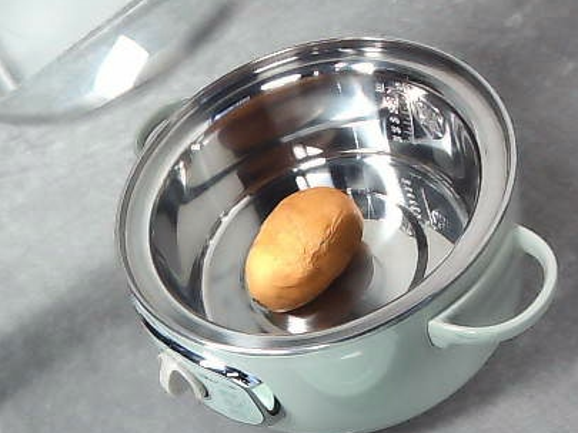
**If a loop walks image rows from top to bottom, which of the open steamer or the potato does it hit first?**
The potato.

**Which of the potato or the open steamer leaves more empty space between itself and the bottom of the image?**
The potato.

